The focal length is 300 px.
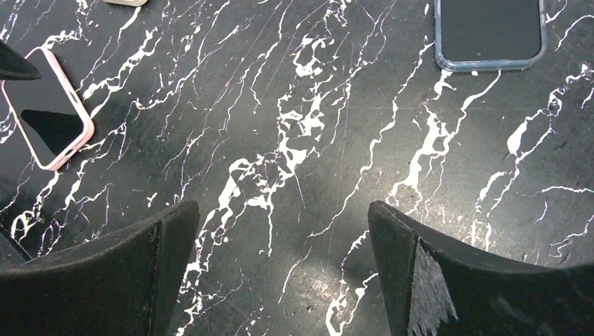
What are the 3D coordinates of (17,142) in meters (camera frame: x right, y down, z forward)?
(-0.337, -0.035, 0.362)

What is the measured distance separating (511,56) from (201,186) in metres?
0.281

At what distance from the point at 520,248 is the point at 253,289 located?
20.7 cm

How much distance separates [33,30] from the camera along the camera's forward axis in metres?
0.391

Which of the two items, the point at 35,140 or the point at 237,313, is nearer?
the point at 237,313

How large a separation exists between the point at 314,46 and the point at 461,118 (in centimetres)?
14.4

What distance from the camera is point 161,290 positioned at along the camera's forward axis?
108 mm

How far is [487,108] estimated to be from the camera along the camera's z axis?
236mm

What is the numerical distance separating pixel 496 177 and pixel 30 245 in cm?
46.0

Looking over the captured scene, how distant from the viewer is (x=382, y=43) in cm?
26.7

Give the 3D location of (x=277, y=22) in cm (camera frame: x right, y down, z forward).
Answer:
(-2.0, -14.7, 29.9)

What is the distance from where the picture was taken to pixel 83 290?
0.068m

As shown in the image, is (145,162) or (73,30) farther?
(73,30)

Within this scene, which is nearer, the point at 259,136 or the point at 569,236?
the point at 569,236

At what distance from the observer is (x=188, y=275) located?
0.275m

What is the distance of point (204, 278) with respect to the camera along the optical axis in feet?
0.888

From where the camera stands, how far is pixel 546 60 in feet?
0.759
